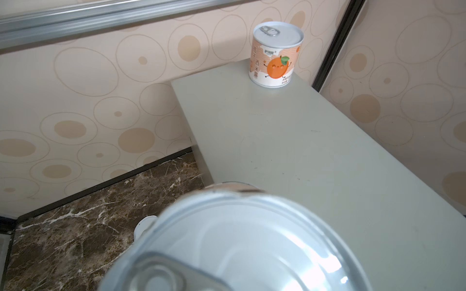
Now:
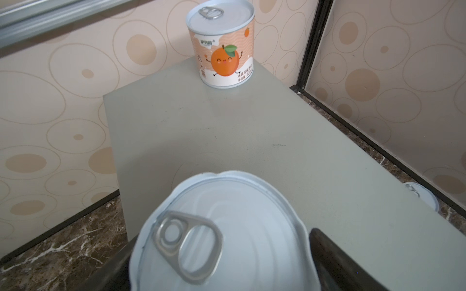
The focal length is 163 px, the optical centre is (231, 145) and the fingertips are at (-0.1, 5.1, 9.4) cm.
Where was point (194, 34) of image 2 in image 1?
[260, 45]
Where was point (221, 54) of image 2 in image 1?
[277, 62]
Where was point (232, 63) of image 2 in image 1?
[282, 70]
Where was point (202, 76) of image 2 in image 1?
[253, 76]
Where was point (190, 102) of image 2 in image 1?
[243, 94]
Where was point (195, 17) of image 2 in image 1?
[258, 32]
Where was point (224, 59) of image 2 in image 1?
[278, 65]
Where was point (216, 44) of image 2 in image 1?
[276, 54]
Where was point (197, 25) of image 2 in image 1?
[262, 39]
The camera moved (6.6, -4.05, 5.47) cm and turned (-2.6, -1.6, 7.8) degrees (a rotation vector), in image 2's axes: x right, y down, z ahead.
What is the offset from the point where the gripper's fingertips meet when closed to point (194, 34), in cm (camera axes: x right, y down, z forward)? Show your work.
Same point in image 1: (260, 45)
Lens distortion: small
Without the rotation = (260, 45) rotated by (2.6, 1.6, -7.8) degrees = (251, 31)
Disparity in x = 251 − 194 = 57 px
Pixels from centre = 251 − 231 = 20 px
Depth = (focal length × move right − pixels from centre × move ahead) / disparity = (163 × 6.6 − 20 × 5.47) / 57 = (1075.8 − 109.4) / 57 = 966.4 / 57 = 17.0 cm
Right of the camera ≈ -3.8 cm
Down from the camera ≈ -10.8 cm
Offset = (right, down, depth) − fingertips = (-3.8, -10.8, 17.0) − (-0.1, 5.1, 9.4) = (-3.7, -15.9, 7.6) cm
If I closed now, would that point be between the fingertips? no
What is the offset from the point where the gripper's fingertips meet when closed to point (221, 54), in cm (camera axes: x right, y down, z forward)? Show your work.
Same point in image 1: (277, 62)
Lens distortion: small
Without the rotation = (277, 62) rotated by (2.6, 1.6, -7.8) degrees = (271, 46)
Disparity in x = 271 − 221 = 50 px
Pixels from centre = 271 − 231 = 40 px
Depth = (focal length × move right − pixels from centre × move ahead) / disparity = (163 × 6.6 − 40 × 5.47) / 50 = (1075.8 − 218.8) / 50 = 857 / 50 = 17.1 cm
Right of the camera ≈ -1.0 cm
Down from the camera ≈ -8.9 cm
Offset = (right, down, depth) − fingertips = (-1.0, -8.9, 17.1) − (-0.1, 5.1, 9.4) = (-0.9, -14.0, 7.7) cm
If I closed now, would that point be between the fingertips? no
